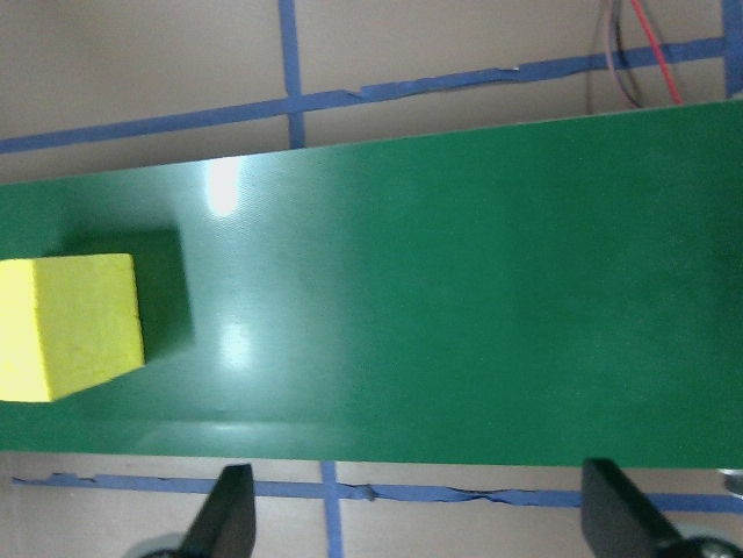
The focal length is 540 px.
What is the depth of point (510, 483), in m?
0.313
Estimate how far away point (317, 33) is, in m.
0.317
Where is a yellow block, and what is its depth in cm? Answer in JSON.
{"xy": [69, 329], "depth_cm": 24.4}
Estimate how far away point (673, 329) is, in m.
0.221
